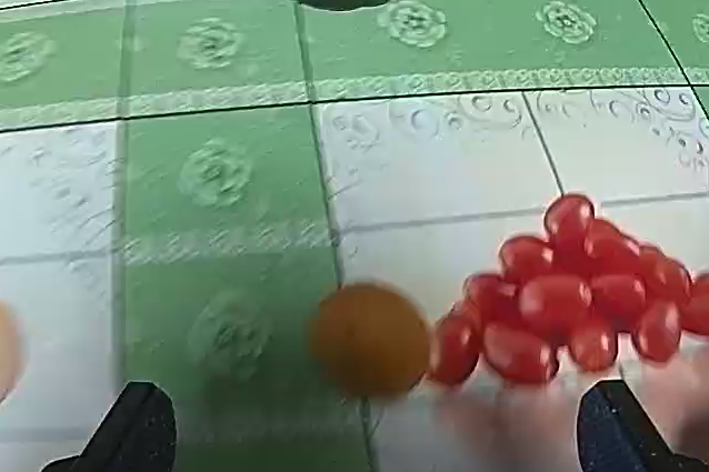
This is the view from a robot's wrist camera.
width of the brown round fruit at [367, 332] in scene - 0.030 metres.
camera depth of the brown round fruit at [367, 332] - 0.168 metres.
